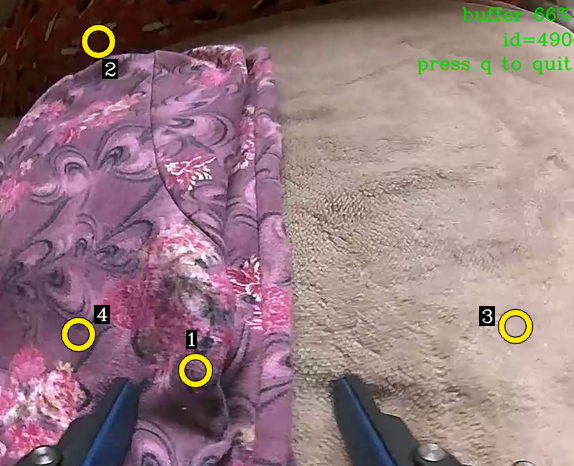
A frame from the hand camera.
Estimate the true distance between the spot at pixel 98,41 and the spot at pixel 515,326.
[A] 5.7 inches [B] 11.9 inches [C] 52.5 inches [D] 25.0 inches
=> D
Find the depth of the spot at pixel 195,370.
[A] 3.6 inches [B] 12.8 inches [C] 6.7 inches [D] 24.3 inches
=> A
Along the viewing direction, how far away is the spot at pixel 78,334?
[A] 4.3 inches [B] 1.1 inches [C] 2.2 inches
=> A
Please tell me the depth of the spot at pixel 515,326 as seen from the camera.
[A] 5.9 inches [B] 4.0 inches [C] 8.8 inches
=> B
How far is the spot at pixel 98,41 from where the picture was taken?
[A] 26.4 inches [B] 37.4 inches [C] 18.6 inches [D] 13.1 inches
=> C
